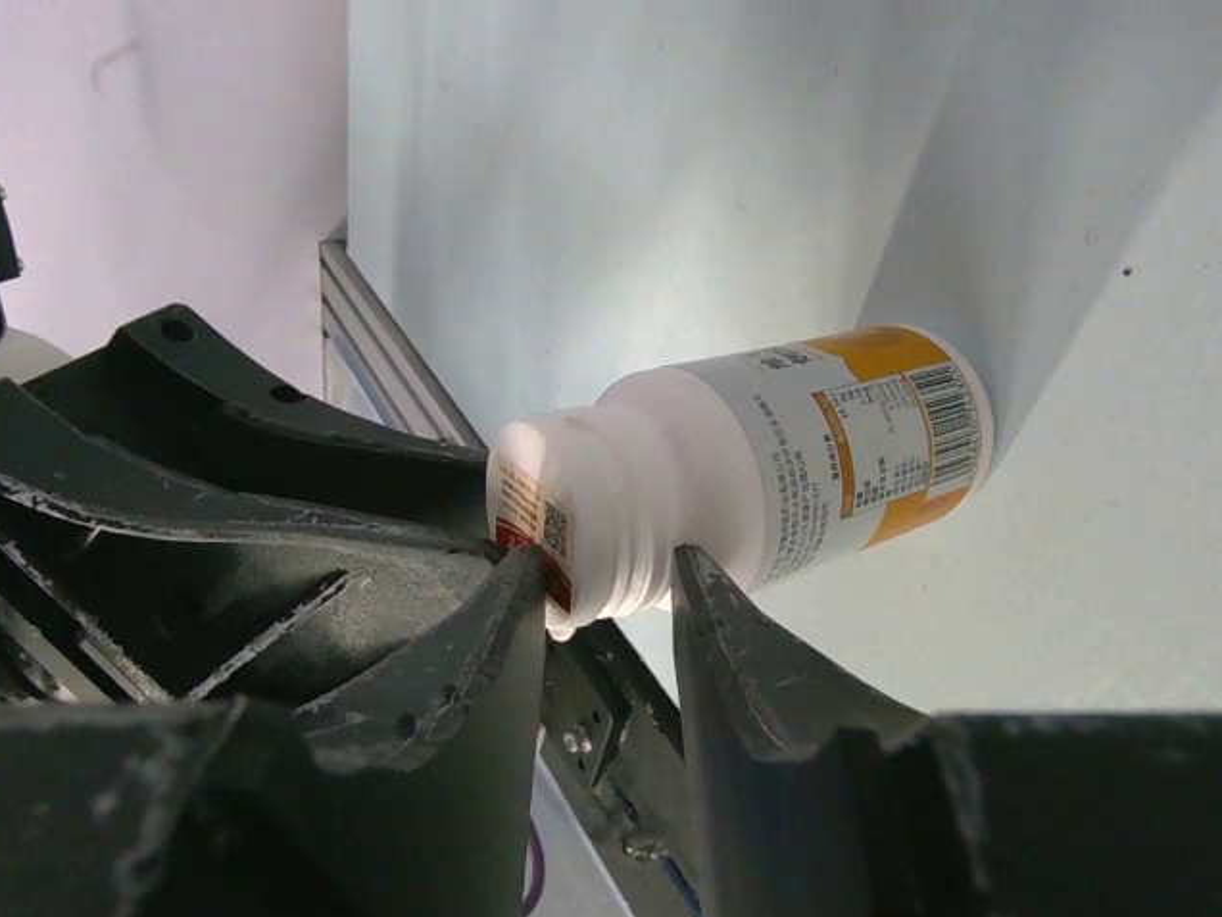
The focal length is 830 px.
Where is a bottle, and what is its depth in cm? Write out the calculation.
Position in the image: (784, 452)
Opposite edges: (711, 357), (770, 582)
Apparent span = √((770 − 711)² + (582 − 357)²) = 233 px
True span ≈ 4.5 cm
Distance = focal length × true span ÷ apparent span = 830 × 4.5 ÷ 233 = 16.0 cm
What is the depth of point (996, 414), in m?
0.18
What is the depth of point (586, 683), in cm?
36.3
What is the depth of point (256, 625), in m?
0.17
